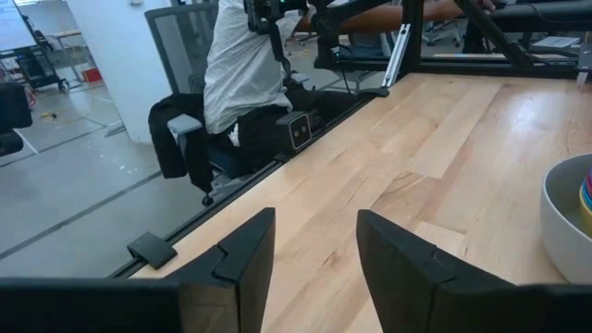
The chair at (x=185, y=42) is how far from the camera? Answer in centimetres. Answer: About 89.2 cm from the camera.
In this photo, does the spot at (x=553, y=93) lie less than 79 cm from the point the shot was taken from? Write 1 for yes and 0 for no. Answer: 1
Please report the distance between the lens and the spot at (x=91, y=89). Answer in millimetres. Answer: Roughly 3980 mm from the viewpoint.
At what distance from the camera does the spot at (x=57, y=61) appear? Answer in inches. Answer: Its depth is about 131.9 in.
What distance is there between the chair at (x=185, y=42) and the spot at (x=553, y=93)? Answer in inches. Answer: Roughly 35.4 in.
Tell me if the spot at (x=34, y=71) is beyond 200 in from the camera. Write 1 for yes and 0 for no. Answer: 0
